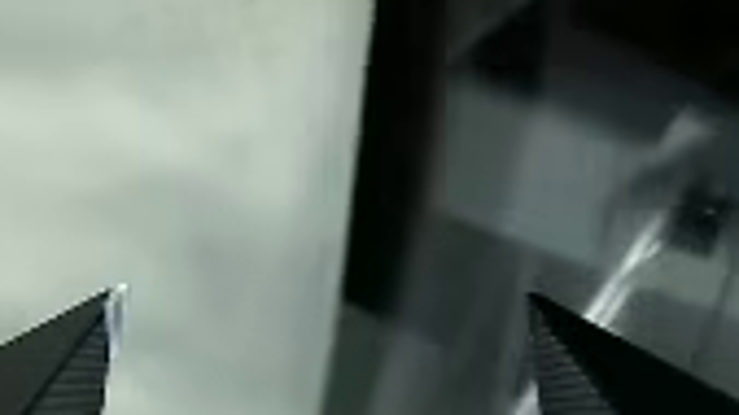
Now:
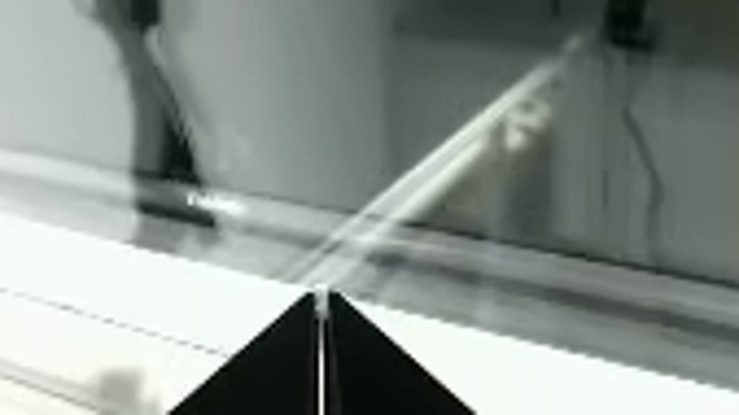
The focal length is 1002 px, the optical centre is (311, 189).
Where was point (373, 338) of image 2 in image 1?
on the gripper
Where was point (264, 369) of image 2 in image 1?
on the gripper
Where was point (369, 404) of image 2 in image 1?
on the gripper
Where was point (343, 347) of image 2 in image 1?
on the gripper
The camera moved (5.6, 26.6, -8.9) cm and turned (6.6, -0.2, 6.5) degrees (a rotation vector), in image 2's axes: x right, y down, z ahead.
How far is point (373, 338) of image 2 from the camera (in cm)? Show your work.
In image 1: it moves with the camera, so can't triangulate
Depth ~ 17.5 cm
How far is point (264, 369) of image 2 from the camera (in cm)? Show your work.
In image 1: it moves with the camera, so can't triangulate
Depth ~ 16.1 cm
